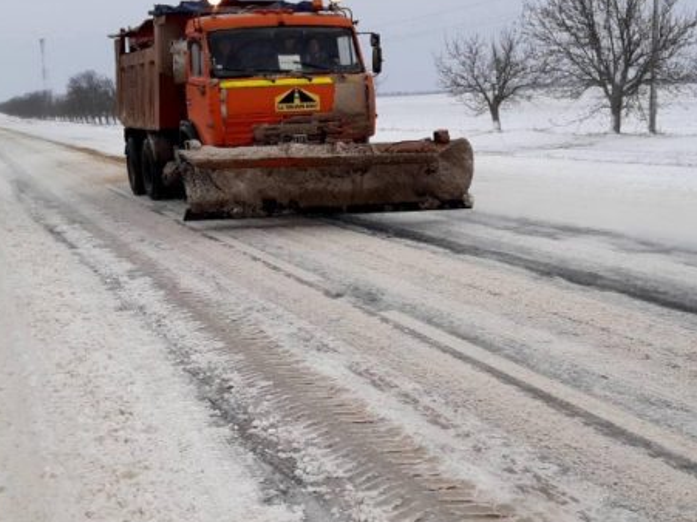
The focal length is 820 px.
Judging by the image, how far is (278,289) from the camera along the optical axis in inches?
233

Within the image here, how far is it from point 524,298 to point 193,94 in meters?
6.11

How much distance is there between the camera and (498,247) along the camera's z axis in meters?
7.35

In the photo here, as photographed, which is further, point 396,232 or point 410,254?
point 396,232

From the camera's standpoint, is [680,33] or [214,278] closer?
[214,278]

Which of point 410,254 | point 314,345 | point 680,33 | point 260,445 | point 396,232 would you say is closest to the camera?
point 260,445

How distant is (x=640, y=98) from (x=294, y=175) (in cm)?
2942

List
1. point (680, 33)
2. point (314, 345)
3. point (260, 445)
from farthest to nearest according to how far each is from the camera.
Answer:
1. point (680, 33)
2. point (314, 345)
3. point (260, 445)

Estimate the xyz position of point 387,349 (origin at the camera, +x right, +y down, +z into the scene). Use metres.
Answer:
(0.21, 0.48, 4.39)

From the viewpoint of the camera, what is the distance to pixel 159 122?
1168cm

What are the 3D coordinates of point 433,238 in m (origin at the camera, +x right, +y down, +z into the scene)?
(0.83, -0.22, 8.01)

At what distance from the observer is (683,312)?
4949mm

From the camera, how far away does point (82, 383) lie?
4.04 meters

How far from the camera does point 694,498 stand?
8.77 feet

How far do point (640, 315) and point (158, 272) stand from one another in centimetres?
377

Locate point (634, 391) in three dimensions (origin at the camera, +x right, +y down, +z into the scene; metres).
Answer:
(1.29, 0.59, 3.63)

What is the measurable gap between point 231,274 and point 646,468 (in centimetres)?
421

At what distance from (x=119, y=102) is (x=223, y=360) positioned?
11.6 metres

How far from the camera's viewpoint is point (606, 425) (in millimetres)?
3272

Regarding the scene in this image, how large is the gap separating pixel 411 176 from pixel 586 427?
6.02 metres

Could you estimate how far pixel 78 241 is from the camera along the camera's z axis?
846 cm

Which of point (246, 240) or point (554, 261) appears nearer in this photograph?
point (554, 261)

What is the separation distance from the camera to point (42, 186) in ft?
50.4
